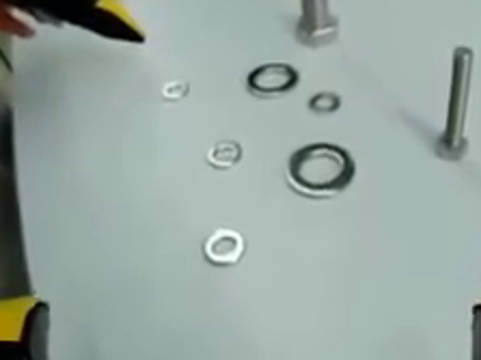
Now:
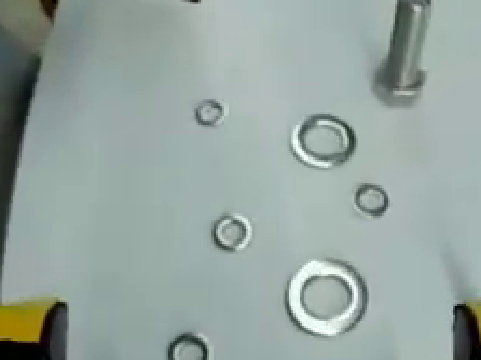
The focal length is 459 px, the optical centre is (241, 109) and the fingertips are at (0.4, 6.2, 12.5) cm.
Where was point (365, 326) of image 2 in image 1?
[358, 179]
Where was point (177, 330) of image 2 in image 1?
[205, 234]
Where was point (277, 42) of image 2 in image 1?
[211, 34]
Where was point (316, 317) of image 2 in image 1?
[315, 185]
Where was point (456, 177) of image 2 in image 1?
[386, 72]
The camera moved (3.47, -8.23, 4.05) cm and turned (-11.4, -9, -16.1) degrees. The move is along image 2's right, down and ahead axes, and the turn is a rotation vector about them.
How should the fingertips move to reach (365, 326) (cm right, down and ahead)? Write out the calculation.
Same point in image 1: (358, 179)
Lens distortion: too large to triangulate
Estimated depth: about 17.7 cm
Right of the camera: about 5.4 cm
Down from the camera: about 9.4 cm
From the fingertips = (right, down, depth) - fingertips = (5.4, 9.4, 17.7) - (0.4, 6.2, 12.5) = (5.0, 3.2, 5.2) cm
Between the fingers? no
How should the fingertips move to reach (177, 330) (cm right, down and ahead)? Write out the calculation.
Same point in image 1: (205, 234)
Lens distortion: too large to triangulate
Estimated depth: about 18.3 cm
Right of the camera: about -2.8 cm
Down from the camera: about 9.7 cm
From the fingertips = (right, down, depth) - fingertips = (-2.8, 9.7, 18.3) - (0.4, 6.2, 12.5) = (-3.2, 3.5, 5.8) cm
Between the fingers? no
